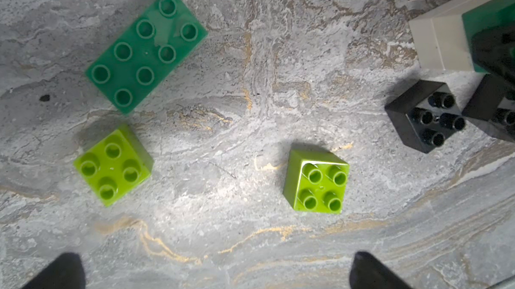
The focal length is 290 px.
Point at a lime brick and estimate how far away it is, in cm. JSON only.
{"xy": [111, 164], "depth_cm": 16.1}
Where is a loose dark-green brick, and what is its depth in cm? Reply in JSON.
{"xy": [146, 50], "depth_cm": 15.6}
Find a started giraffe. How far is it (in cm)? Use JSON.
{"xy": [444, 42], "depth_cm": 16.9}
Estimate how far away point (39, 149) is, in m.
0.175
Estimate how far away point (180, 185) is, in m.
0.188
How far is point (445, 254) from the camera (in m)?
0.221
